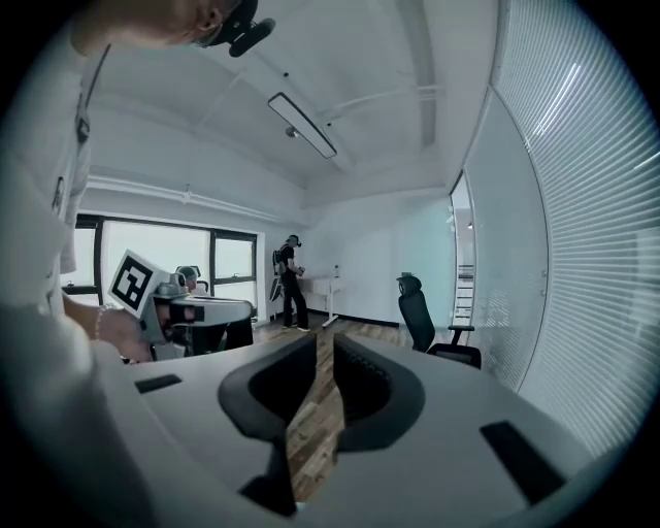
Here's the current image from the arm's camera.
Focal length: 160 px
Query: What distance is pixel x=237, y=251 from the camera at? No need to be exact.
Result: 9 feet
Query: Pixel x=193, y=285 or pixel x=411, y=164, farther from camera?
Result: Pixel x=411, y=164
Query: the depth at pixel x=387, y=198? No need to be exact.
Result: 9 feet
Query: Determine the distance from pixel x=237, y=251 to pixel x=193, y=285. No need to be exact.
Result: 5 feet
